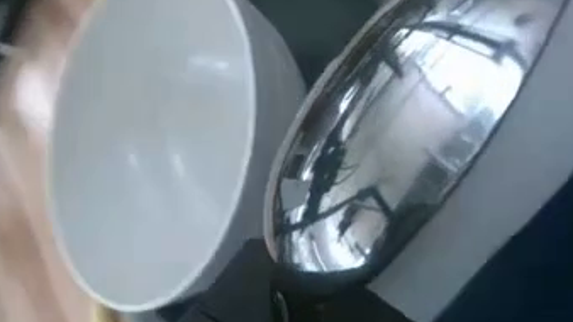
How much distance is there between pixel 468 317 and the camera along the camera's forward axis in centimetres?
20.1

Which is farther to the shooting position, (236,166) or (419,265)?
(236,166)

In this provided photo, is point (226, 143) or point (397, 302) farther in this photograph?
point (226, 143)

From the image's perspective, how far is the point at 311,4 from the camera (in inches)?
9.77

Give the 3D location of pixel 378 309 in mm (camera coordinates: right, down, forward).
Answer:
(12, 20, 76)

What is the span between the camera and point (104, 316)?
34.9 cm

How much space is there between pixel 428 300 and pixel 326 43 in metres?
0.113

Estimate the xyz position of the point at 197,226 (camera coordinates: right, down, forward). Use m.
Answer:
(-0.044, 0.032, 0.264)

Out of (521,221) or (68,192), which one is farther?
(68,192)

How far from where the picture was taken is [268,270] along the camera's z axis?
89 millimetres

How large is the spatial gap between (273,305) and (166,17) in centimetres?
20.3

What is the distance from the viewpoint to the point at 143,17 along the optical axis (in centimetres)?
25.8

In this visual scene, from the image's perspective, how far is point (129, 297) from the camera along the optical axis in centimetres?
21.8

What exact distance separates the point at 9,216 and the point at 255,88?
399 mm

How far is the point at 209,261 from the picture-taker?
0.609ft

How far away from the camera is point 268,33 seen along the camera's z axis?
0.672ft

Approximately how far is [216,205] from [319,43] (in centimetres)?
9.1

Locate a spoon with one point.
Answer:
(417, 94)
